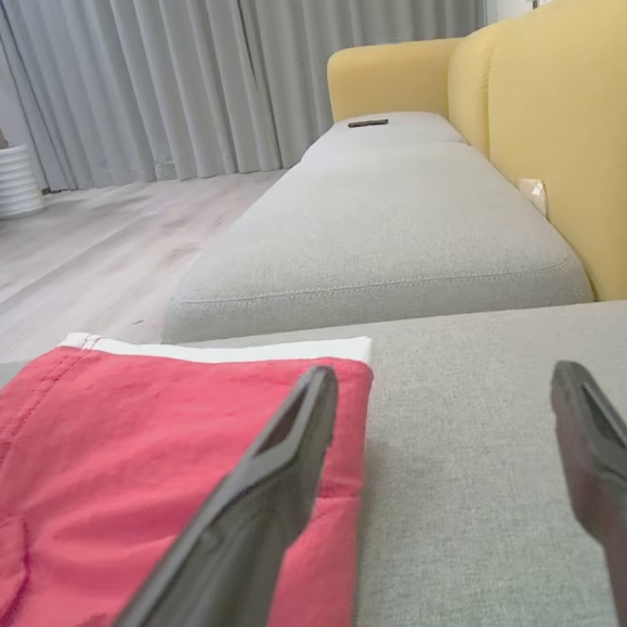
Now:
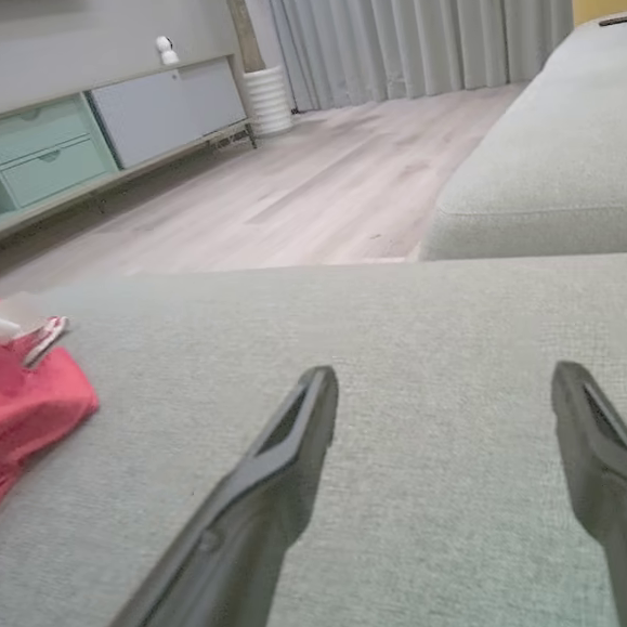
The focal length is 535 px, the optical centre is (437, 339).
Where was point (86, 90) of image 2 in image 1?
out of view
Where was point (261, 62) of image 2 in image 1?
[2, 140]
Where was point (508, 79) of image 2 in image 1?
[281, 164]
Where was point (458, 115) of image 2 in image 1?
[231, 198]
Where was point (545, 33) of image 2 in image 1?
[311, 124]
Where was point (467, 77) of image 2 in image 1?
[240, 161]
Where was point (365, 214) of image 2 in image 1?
[126, 300]
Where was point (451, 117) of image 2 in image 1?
[223, 200]
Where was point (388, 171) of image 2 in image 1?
[154, 255]
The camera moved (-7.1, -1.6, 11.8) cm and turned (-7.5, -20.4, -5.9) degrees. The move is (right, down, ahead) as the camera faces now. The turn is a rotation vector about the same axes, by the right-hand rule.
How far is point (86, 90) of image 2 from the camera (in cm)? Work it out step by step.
Same point in image 1: out of view, so can't triangulate
Depth ≈ 202.4 cm
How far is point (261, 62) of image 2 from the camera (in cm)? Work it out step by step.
Same point in image 1: (2, 140)
Lens distortion: too large to triangulate
Depth ≈ 325.6 cm
